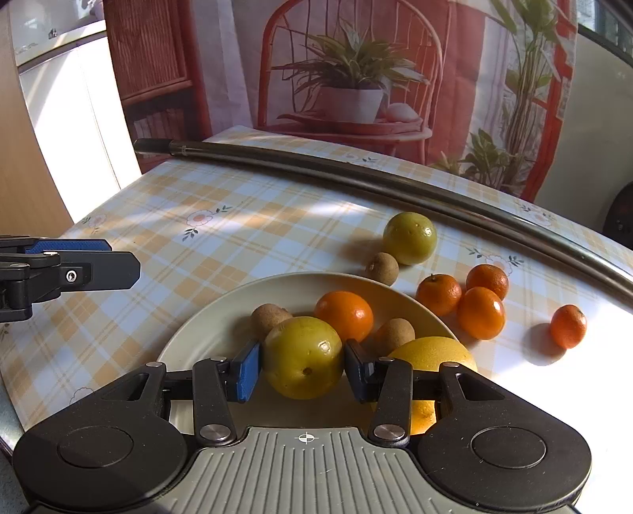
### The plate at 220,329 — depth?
Close to 0.194 metres.

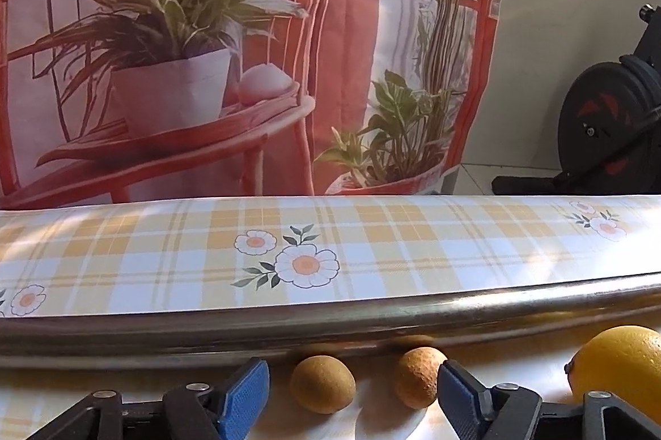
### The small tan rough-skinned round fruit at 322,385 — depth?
Close to 0.171 metres.

